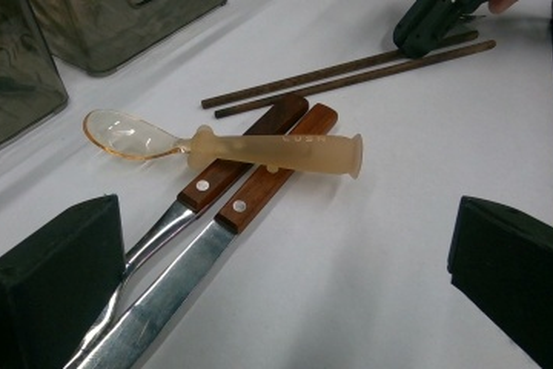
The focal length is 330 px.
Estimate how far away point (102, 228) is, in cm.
7.2
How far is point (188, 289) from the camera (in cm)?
12.8
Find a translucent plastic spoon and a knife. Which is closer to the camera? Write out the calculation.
Translucent plastic spoon: pixel (123, 134), depth ≈ 16.1 cm
Knife: pixel (117, 351), depth ≈ 11.3 cm
Compare the depths: 11.3 < 16.1
Closer: knife
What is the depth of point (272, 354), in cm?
11.8
